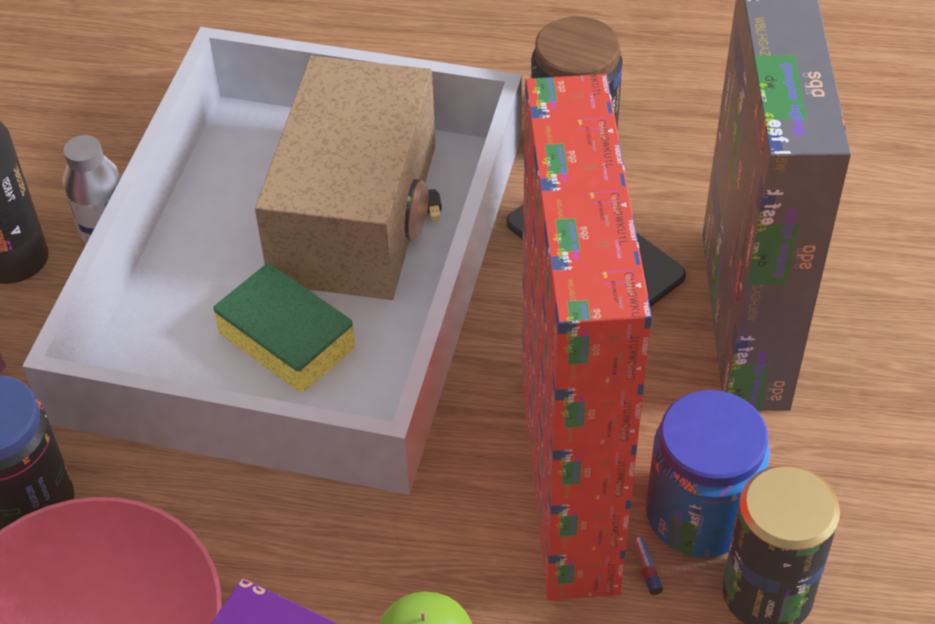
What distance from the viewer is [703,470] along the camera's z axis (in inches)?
42.98

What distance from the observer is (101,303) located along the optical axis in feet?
4.263

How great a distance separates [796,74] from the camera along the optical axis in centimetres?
108.2

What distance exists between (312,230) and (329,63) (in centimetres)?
18.0

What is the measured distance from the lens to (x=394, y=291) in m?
1.327

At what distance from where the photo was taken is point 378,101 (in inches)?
52.99

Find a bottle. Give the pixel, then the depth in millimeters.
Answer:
[88,183], 1306 millimeters

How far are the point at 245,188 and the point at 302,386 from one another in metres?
0.238

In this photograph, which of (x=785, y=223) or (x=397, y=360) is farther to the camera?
(x=397, y=360)

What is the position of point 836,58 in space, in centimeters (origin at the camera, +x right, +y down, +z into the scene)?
(35.3, -24.2, 151.5)

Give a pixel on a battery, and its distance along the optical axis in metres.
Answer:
[647,566], 1.155 metres

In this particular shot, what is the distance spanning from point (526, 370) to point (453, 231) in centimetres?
20.7

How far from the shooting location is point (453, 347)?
129.0 cm

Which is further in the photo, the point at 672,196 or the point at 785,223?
the point at 672,196

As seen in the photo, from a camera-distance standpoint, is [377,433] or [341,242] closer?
[377,433]

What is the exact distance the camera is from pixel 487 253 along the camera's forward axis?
53.73 inches

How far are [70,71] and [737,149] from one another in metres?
0.689

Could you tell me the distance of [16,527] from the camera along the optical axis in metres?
1.124

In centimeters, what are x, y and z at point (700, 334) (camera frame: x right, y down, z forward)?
(19.2, 1.8, 130.4)
